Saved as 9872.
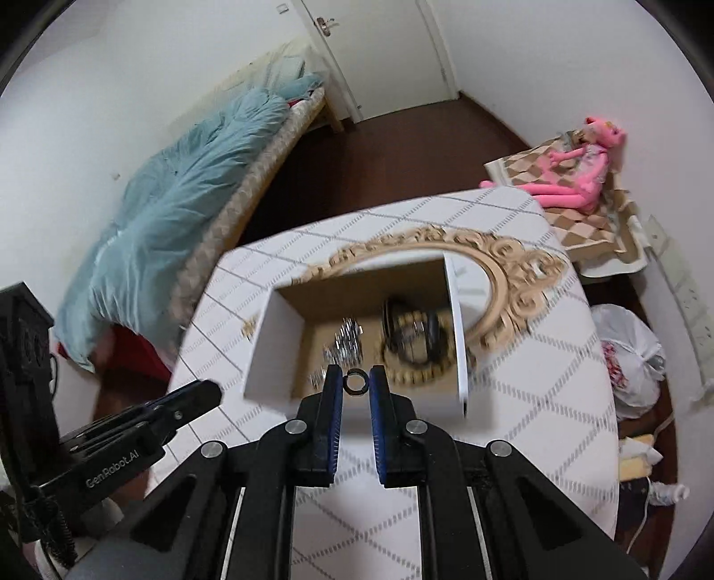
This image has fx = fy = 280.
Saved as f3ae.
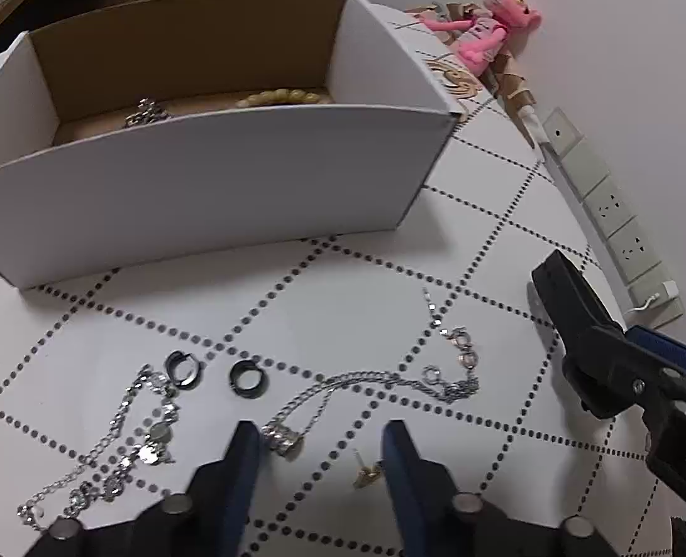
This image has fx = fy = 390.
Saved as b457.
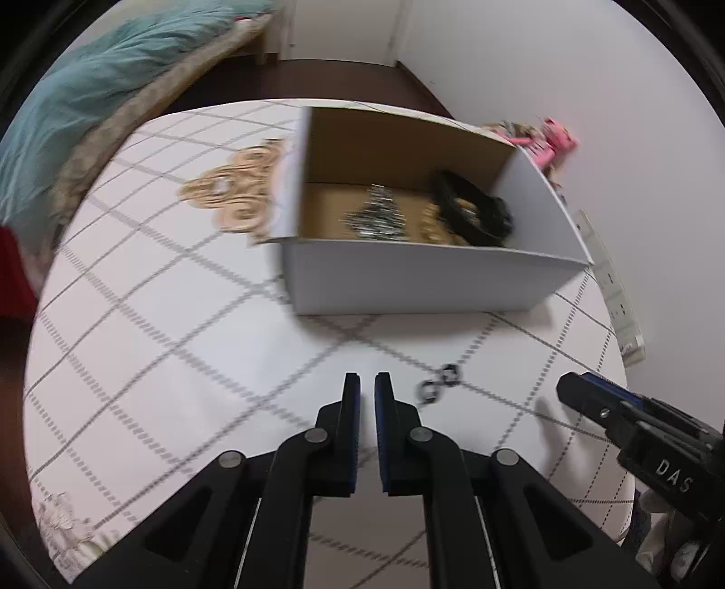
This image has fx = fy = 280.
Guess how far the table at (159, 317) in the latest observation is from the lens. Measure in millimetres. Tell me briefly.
Around 139 millimeters.
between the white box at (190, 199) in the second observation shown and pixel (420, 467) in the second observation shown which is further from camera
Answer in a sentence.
It's the white box at (190, 199) in the second observation shown.
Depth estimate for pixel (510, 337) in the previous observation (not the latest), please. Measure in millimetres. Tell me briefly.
167 millimeters or so.
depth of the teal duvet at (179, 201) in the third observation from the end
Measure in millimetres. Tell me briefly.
I'd say 556 millimeters.
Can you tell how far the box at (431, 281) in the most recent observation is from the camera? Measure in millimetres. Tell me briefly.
Roughly 134 millimeters from the viewpoint.
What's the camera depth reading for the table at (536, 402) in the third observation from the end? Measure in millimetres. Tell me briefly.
Looks like 184 millimeters.
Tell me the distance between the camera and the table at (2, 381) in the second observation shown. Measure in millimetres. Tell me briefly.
106 millimeters from the camera.
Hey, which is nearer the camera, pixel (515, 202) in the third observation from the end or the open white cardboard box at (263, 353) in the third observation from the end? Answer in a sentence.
The open white cardboard box at (263, 353) in the third observation from the end is in front.
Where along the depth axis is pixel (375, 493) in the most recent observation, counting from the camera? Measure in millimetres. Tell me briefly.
Maybe 123 millimeters.
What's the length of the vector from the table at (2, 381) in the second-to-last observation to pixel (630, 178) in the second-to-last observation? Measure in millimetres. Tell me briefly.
roughly 780 millimeters
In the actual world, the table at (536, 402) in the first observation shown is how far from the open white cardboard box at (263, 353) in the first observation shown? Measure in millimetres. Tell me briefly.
Straight line: 249 millimeters.
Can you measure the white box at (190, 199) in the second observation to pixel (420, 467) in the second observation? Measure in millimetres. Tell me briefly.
Just about 109 millimeters.
